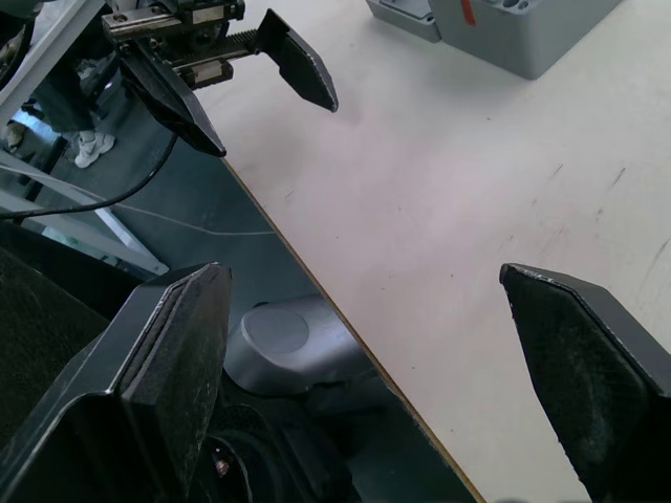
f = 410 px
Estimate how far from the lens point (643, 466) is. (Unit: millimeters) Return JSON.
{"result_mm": 60}

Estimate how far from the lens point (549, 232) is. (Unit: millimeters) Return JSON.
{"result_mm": 199}

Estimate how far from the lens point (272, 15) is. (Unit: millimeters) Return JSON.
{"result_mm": 242}

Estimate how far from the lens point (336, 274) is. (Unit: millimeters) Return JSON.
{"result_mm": 256}

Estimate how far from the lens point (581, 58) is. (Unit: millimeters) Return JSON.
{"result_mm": 230}

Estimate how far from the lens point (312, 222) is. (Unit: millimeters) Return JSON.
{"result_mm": 283}

